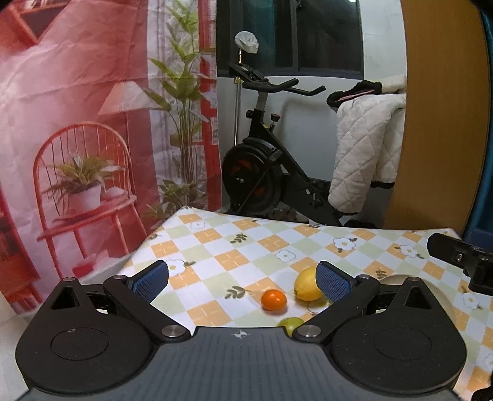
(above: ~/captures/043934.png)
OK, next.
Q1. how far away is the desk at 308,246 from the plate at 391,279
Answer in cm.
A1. 20.7cm

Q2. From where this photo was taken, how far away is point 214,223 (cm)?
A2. 61.2cm

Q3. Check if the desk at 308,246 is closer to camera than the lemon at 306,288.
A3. No

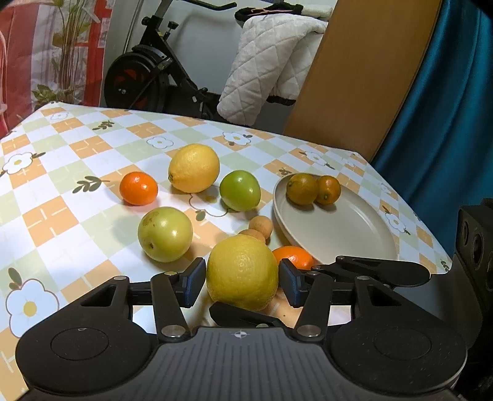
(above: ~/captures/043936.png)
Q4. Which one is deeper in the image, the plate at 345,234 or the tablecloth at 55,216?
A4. The plate

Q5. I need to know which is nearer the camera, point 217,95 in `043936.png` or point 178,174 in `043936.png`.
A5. Point 178,174 in `043936.png`

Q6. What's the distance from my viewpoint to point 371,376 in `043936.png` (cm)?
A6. 3.7cm

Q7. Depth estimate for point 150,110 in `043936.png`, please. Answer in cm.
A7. 109.7cm

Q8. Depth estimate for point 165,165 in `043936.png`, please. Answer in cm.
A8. 30.0cm

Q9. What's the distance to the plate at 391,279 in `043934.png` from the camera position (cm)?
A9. 35.5cm

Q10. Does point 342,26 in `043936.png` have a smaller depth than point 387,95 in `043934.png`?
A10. Yes

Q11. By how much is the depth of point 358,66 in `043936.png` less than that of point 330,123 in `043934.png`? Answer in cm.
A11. 74.2cm

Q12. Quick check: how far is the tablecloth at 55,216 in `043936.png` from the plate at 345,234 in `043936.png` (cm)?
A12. 35.5cm

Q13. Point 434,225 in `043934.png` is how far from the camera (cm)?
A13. 58.0cm

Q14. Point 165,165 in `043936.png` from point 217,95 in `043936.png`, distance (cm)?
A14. 85.4cm

